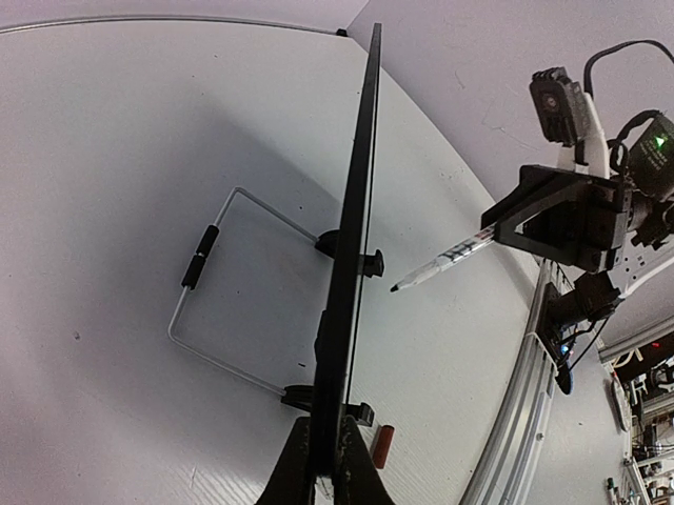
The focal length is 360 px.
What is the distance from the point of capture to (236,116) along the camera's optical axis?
1.260 feet

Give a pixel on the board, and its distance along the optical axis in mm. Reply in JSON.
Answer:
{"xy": [353, 242], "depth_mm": 85}

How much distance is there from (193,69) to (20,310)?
34.0cm

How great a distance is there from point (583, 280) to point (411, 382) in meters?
0.427

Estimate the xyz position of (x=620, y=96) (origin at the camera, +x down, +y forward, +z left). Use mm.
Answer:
(-300, 508, -587)

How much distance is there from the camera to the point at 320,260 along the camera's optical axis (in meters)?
0.346

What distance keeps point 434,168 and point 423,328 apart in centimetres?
33.5

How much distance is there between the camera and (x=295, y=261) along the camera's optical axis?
32.7 centimetres

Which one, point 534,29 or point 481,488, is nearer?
point 481,488

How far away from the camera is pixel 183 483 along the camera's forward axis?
18.0cm

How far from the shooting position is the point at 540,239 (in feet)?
0.732

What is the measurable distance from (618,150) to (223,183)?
356mm

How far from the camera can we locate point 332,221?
1.261 ft

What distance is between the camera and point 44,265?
0.194m

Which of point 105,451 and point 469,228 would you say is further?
point 469,228

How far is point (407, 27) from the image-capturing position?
0.735 meters

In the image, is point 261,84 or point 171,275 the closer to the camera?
point 171,275

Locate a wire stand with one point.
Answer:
(212, 305)

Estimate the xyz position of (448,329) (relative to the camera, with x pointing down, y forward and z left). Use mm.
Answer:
(101, 407, -144)
